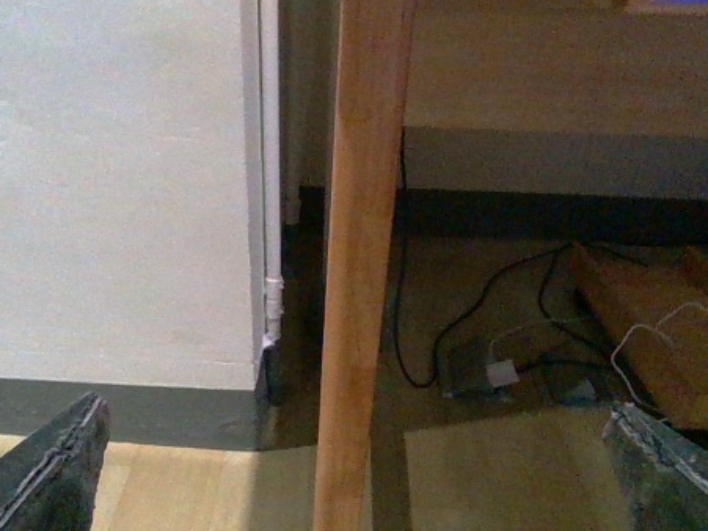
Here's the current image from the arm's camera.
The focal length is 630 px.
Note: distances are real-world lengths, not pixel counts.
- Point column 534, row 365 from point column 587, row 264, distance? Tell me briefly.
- Close to 30.3 centimeters.
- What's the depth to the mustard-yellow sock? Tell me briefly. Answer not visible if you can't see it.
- not visible
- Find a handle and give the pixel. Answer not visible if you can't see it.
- not visible
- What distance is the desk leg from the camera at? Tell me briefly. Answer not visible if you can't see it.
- The depth is 40.1 centimeters.
